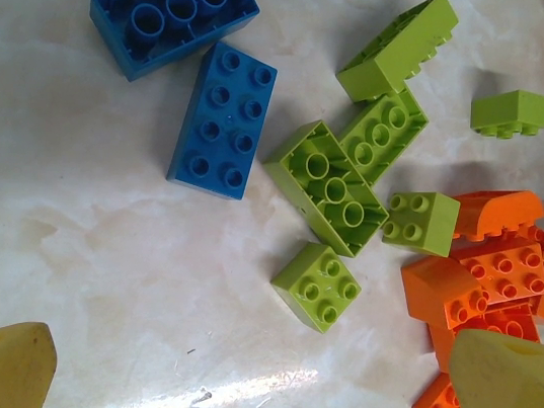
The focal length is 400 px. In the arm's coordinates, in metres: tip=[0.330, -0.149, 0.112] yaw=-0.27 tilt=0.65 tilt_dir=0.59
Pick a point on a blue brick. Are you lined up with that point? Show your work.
Blue brick: pixel (223, 121)
Spot straight below the gripper: (157, 279)
Error right in the image ≈ 0.024 m
Error up in the image ≈ 0.071 m
Image right, in the arm's axes = (cos(yaw), sin(yaw)) = (cos(-0.27), sin(-0.27)) = (0.964, -0.267)
Image up, in the arm's axes = (-sin(yaw), cos(yaw)) = (0.267, 0.964)
Move = error right × image right + error up × image up = 0.024 × (0.964, -0.267) + 0.071 × (0.267, 0.964) = (0.042, 0.062) m
Target = tip + move = (0.330, -0.149) + (0.042, 0.062) = (0.372, -0.087) m
Distance to move = √(0.042² + 0.062²) = 0.075 m
Lined up (within 0.02 m)? 0.075 ≥ 0.02, so no
